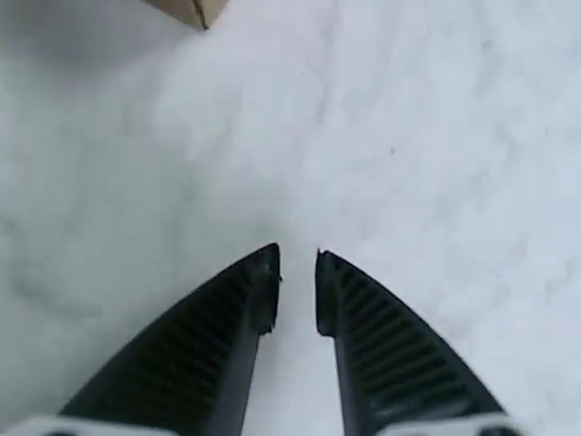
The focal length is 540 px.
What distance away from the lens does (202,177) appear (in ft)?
0.542

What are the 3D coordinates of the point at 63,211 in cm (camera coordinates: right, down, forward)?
(-6.6, -0.2, 16.4)

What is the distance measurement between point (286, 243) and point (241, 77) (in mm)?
54

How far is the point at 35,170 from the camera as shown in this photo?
0.166 meters

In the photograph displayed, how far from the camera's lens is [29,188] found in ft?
0.543

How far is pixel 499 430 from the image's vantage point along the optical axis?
0.078 m

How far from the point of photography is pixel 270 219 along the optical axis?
0.536 ft

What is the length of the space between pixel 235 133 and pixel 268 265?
5.5 centimetres

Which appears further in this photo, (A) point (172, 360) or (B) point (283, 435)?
(B) point (283, 435)

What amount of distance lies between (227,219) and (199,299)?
0.048 metres

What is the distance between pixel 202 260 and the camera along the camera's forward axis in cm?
16.2

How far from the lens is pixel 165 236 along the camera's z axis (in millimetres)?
163

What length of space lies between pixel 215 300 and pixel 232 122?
6.8cm

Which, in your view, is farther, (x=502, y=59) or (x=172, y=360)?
(x=502, y=59)

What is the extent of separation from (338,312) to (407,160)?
0.067 m

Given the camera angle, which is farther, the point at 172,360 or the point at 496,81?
the point at 496,81

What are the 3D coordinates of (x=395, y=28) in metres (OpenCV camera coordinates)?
(0.034, -0.061, 0.172)

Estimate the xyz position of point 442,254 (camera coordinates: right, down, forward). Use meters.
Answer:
(0.046, 0.011, 0.161)

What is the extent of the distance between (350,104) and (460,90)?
0.035 m

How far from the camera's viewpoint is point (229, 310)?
117 mm

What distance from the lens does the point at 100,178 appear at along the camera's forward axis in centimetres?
16.6
